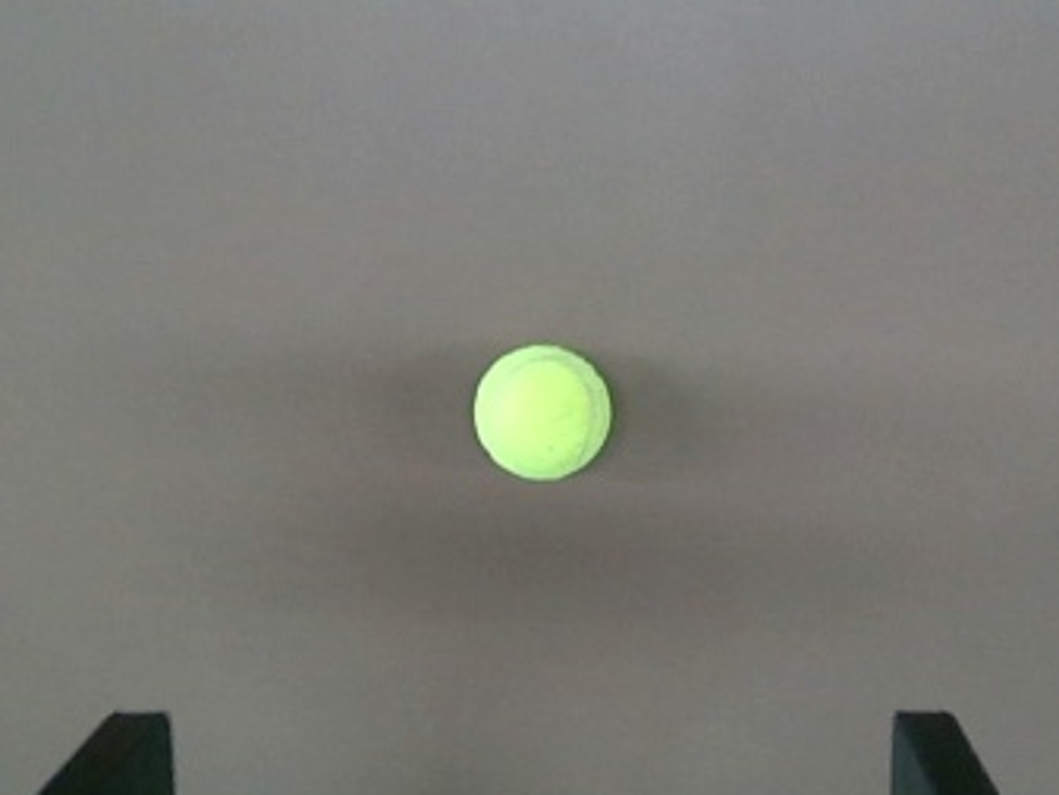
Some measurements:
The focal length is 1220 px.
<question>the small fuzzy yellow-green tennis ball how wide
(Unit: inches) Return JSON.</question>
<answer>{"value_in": 2.5}</answer>
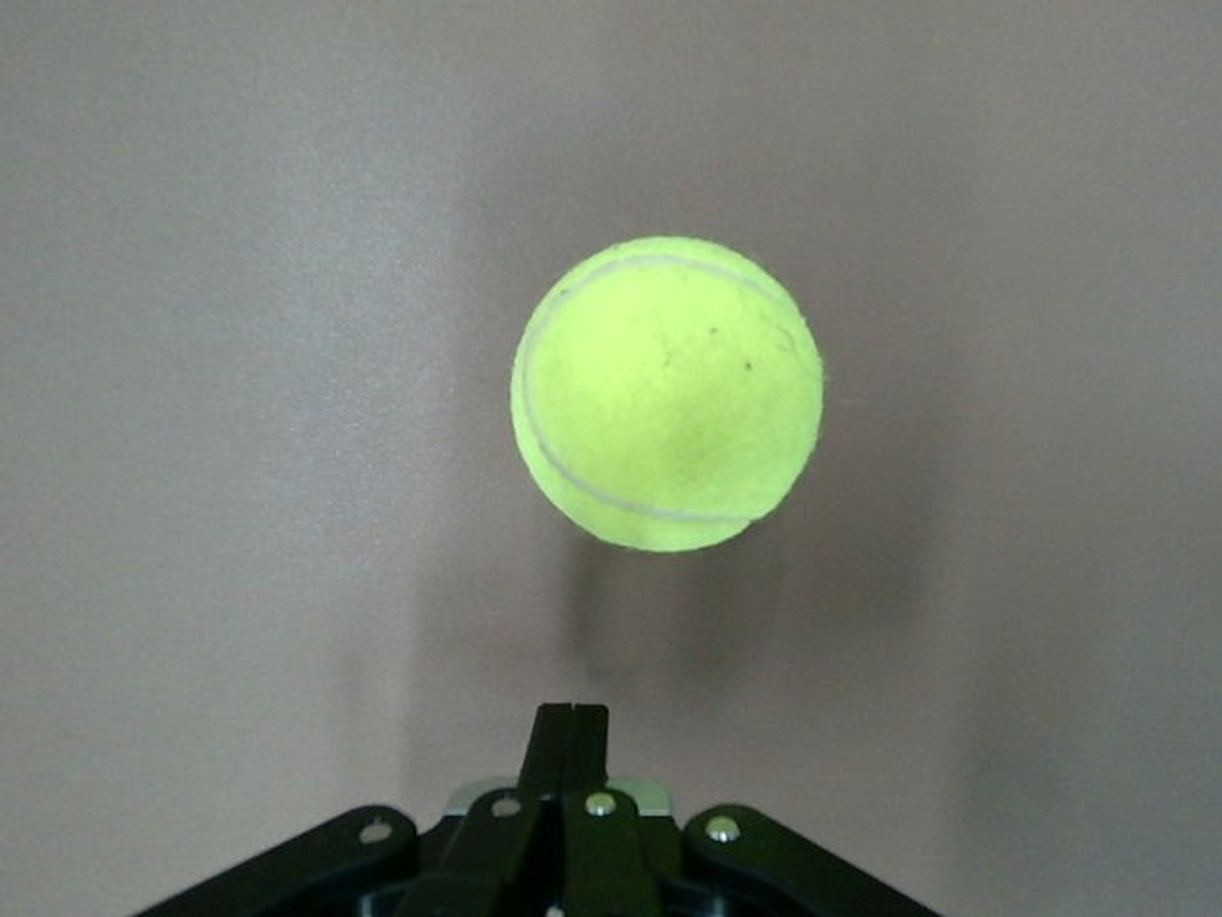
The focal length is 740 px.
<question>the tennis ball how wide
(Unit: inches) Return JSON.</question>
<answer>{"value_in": 2.3}</answer>
